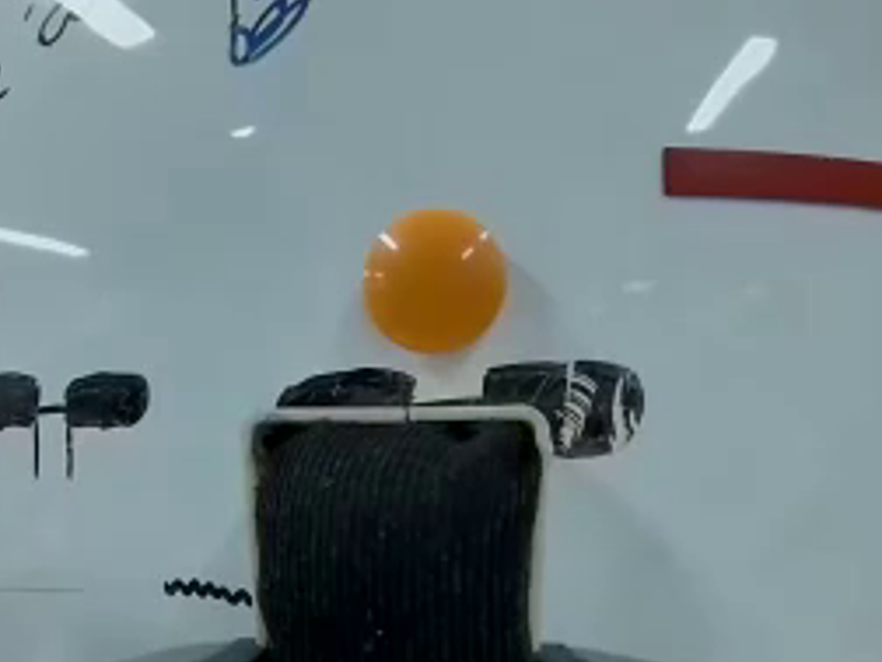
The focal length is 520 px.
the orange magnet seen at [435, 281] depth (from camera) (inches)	4.1
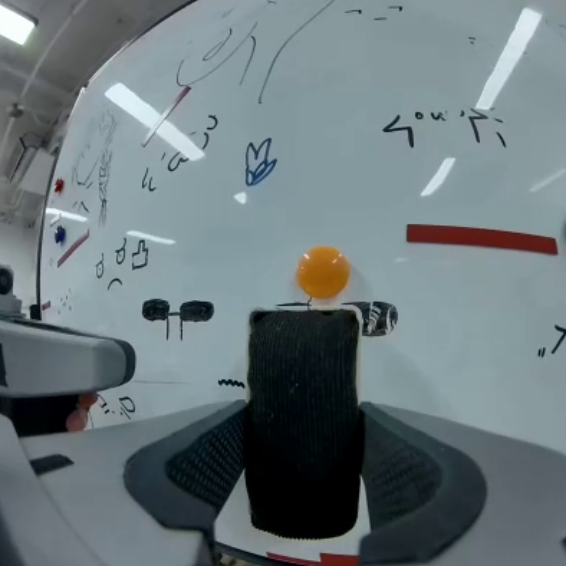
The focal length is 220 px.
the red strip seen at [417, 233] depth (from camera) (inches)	4.5
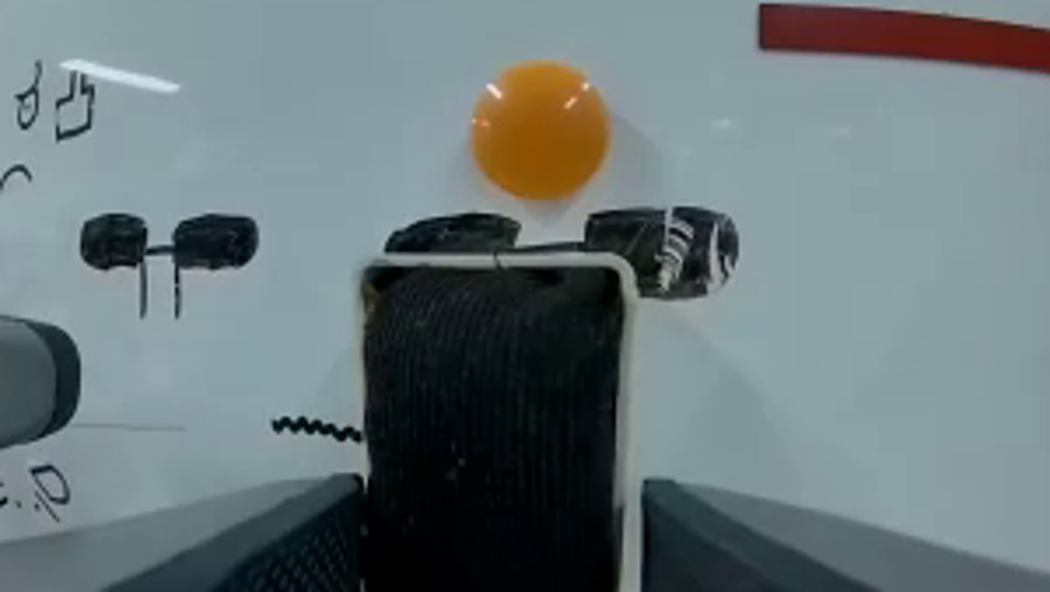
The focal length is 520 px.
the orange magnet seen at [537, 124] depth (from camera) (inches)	4.3
